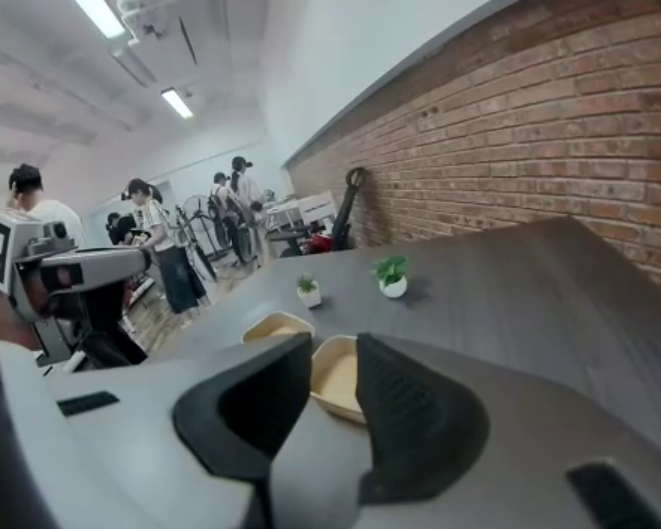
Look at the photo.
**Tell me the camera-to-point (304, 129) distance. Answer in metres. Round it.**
I'd estimate 2.1 metres.

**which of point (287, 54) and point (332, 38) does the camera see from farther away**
Point (287, 54) is more distant.

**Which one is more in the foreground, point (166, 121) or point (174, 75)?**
I'd say point (174, 75).

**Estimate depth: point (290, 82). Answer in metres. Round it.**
Estimated at 1.9 metres.

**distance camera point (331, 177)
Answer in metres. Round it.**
Somewhere near 2.3 metres.

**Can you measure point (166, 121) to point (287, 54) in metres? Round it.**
Approximately 3.8 metres.

